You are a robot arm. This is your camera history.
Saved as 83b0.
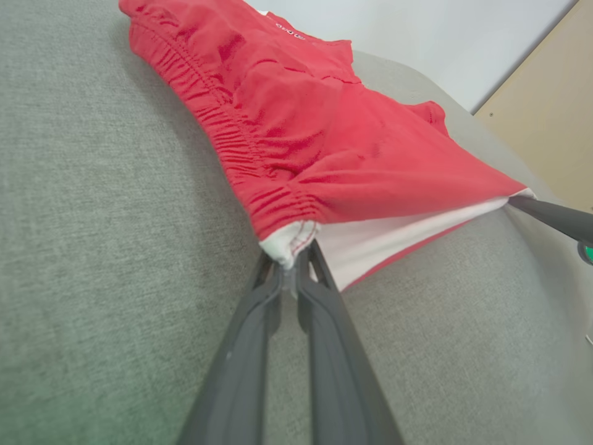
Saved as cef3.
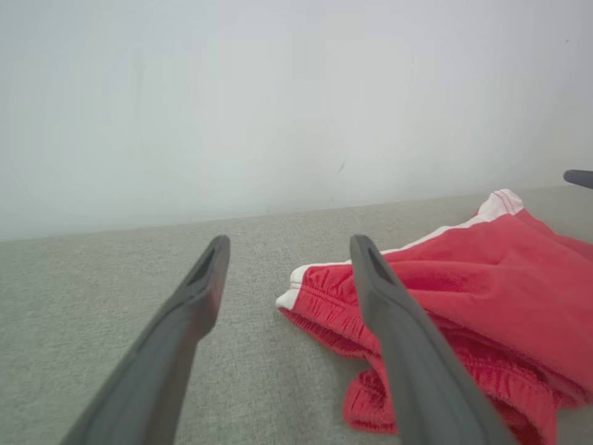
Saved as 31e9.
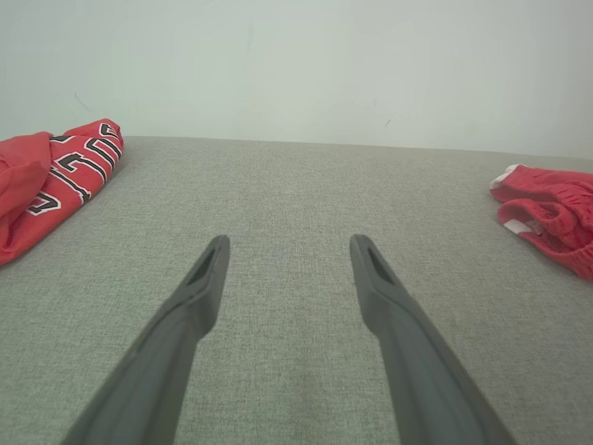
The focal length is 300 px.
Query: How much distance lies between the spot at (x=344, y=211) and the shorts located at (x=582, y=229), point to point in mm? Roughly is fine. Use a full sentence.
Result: The distance separating the spot at (x=344, y=211) and the shorts located at (x=582, y=229) is roughly 189mm.
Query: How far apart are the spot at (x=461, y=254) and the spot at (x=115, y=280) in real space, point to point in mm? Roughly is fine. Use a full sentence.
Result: The estimated distance from the spot at (x=115, y=280) to the spot at (x=461, y=254) is 273mm.
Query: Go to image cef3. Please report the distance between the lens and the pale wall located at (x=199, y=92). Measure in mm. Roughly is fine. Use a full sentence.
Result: The camera sees the pale wall located at (x=199, y=92) at a depth of 375mm.
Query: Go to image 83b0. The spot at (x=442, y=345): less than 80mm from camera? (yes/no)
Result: no
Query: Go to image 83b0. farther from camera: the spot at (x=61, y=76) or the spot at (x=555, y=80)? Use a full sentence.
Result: Ranking the spot at (x=61, y=76) and the spot at (x=555, y=80) by depth, the farther comes out as the spot at (x=555, y=80).
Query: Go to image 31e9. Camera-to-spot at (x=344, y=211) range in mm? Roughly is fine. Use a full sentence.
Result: The depth of the spot at (x=344, y=211) is 285mm.
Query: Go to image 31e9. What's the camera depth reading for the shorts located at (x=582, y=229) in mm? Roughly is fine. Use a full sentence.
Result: Judging by eye, the shorts located at (x=582, y=229) are 232mm from the camera.
